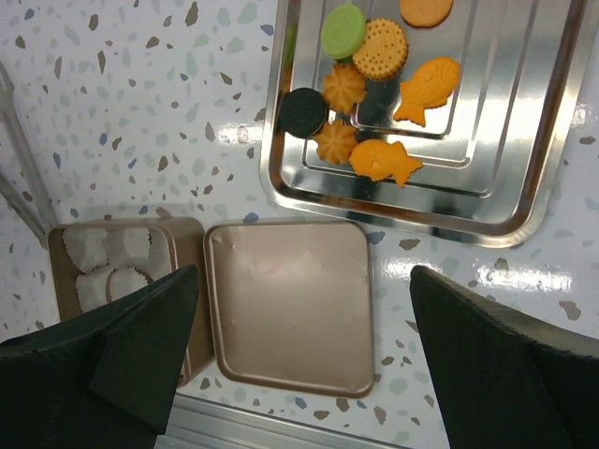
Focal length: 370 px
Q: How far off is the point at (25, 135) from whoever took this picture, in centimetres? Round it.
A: approx. 50cm
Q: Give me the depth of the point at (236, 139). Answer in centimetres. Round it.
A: approx. 39cm
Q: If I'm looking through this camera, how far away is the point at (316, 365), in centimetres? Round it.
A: approx. 40cm
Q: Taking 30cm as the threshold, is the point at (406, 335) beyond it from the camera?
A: yes
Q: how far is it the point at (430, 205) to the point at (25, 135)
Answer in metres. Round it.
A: approx. 0.54m
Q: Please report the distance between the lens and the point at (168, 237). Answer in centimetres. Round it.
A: approx. 37cm
